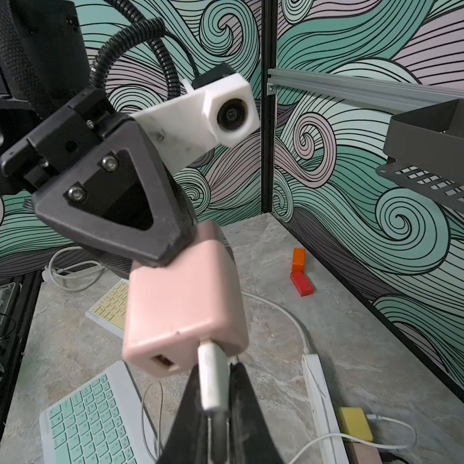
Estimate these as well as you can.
In a left-right mirrored copy of the photo, which side of the yellow charger at 355,424 is the white USB plug at 212,377 on, left or right?
Right

From the camera's view, can you rule out the pink charger block at 185,309 being to the right of the yellow charger at 355,424?
Yes

If you crop this photo a little at a time from the bottom edge, which of the pink charger block at 185,309 or the yellow charger at 355,424 gets cut off first?
The yellow charger

Which of the white USB plug at 212,377 or the yellow charger at 355,424 could the wrist camera touch with a shorter straight move?
The white USB plug

